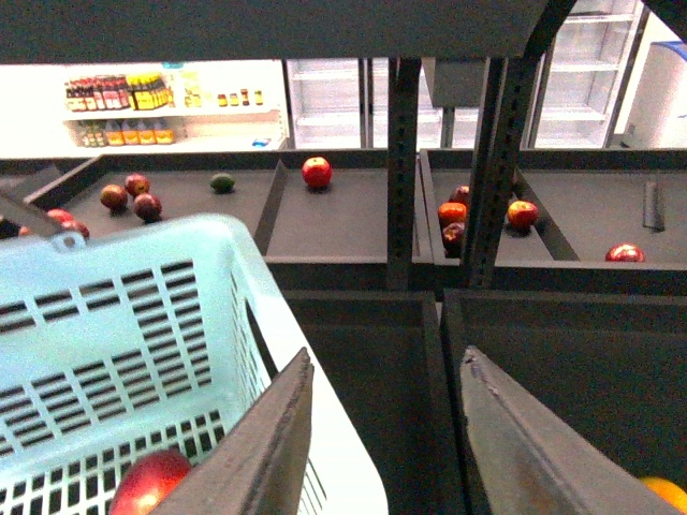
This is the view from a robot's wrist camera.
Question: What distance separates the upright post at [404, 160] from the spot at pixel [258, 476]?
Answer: 67.0 centimeters

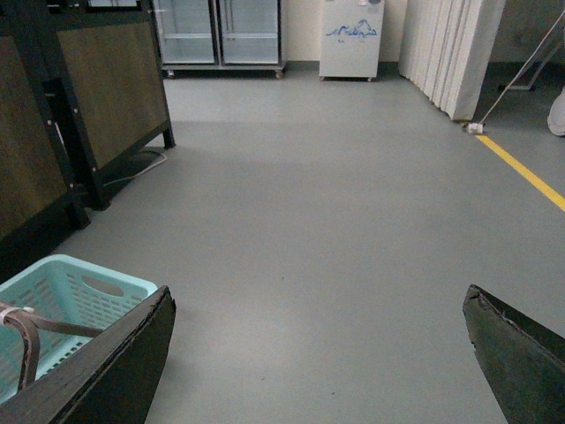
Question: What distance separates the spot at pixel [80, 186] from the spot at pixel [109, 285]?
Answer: 71.5 centimeters

